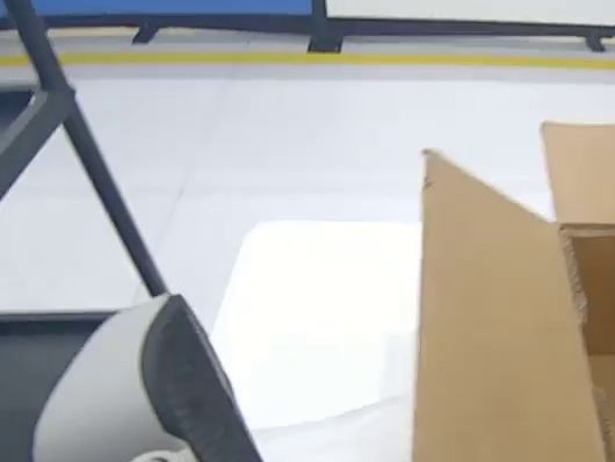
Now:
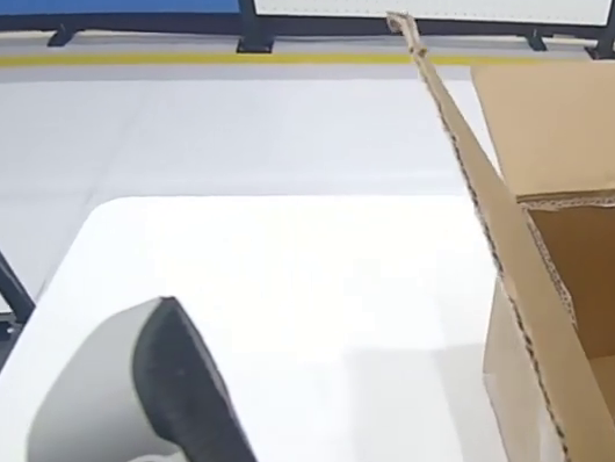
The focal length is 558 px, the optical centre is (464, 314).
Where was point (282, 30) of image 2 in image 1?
[351, 31]
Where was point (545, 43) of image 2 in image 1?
[604, 44]
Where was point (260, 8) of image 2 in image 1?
[331, 11]
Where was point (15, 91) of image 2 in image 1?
[105, 88]
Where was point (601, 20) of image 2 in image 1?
out of view
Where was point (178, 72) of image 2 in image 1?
[252, 71]
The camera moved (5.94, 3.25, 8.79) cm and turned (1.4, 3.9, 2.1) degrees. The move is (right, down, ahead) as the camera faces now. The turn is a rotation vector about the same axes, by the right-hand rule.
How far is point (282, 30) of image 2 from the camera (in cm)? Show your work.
In image 1: (351, 31)
Lens distortion: too large to triangulate
Estimated depth: about 227.7 cm
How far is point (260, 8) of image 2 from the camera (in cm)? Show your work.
In image 1: (331, 11)
Lens distortion: too large to triangulate
Estimated depth: about 219.8 cm
